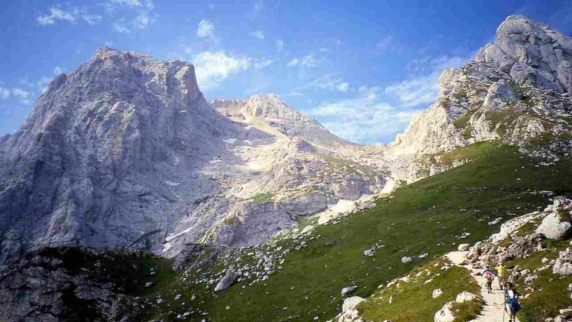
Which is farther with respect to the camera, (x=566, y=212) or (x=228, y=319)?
(x=228, y=319)

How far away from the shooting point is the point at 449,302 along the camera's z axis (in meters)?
28.6

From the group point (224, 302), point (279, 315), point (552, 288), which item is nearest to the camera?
point (552, 288)

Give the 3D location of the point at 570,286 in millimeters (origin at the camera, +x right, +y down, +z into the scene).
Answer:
(20172, 8921, 23547)

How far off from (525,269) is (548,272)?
80.9 inches

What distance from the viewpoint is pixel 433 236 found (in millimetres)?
73250

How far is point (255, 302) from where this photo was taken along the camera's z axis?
70.6m

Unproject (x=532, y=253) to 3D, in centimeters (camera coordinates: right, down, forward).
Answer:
(2410, 904, 3253)

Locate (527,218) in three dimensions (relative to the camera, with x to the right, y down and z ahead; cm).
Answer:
(3021, 713, 4153)

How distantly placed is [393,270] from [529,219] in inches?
1080

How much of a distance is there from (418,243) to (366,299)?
36682 mm

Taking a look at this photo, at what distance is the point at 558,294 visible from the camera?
23.7 metres

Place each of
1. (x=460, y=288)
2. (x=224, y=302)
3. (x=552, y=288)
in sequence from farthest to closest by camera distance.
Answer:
(x=224, y=302)
(x=460, y=288)
(x=552, y=288)

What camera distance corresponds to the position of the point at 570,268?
84.2 ft

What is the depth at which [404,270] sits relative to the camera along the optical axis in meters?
60.4

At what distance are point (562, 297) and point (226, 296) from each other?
6929cm

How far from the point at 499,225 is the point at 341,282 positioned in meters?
33.9

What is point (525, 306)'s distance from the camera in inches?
955

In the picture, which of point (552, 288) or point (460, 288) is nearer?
point (552, 288)

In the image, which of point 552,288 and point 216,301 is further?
point 216,301

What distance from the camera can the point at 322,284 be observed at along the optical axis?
6938cm

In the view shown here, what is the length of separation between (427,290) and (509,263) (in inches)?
323

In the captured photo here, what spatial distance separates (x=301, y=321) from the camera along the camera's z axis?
56.2 m
